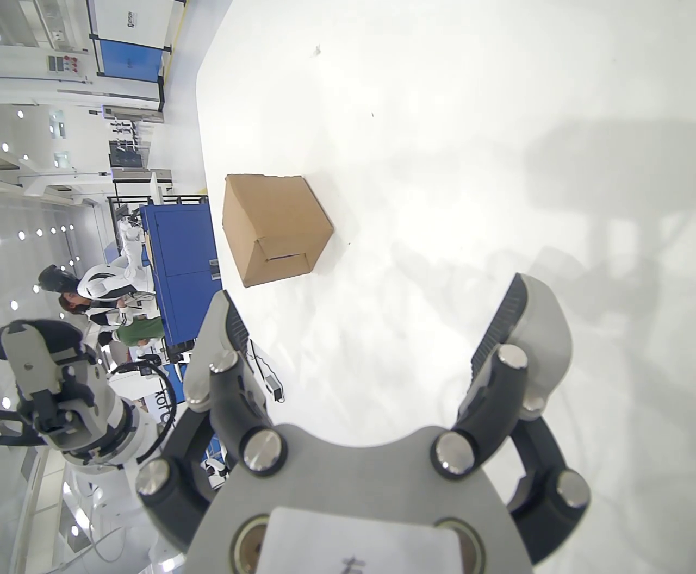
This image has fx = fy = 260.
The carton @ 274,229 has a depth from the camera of 229 millimetres.
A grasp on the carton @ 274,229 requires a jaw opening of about 106 millimetres.
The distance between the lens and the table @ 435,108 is 164 millimetres.
